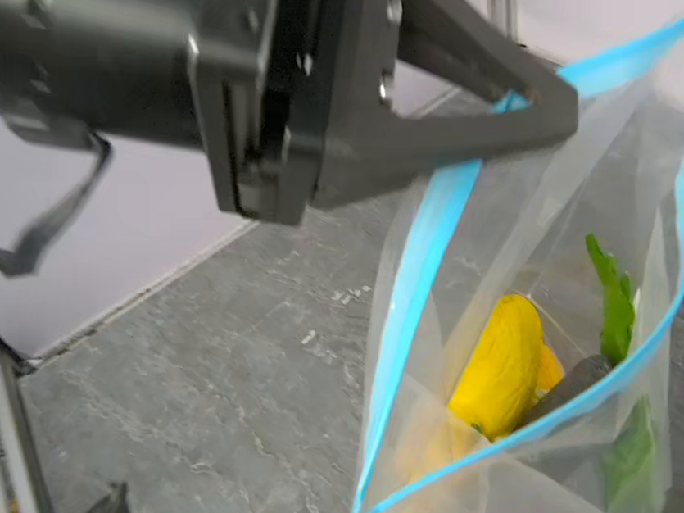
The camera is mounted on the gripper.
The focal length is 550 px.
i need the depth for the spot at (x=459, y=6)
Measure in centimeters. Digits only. 14.8
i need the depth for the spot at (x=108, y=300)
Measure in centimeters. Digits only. 65.6
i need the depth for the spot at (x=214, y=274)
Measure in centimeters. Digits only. 59.4
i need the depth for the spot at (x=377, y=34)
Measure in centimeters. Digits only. 13.4
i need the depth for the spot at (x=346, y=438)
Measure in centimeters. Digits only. 44.1
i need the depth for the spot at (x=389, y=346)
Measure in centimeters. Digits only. 14.7
